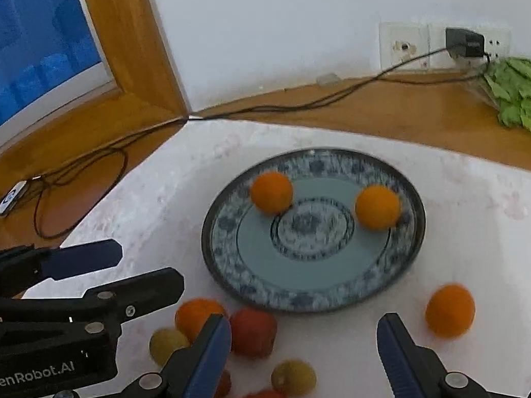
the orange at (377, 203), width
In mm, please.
approximately 34 millimetres
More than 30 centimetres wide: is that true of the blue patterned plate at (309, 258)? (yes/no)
no
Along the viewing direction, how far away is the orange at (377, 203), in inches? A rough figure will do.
approximately 9 inches
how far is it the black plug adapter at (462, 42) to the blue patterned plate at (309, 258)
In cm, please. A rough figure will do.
approximately 42 centimetres
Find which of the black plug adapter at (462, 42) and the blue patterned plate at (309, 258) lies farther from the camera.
the black plug adapter
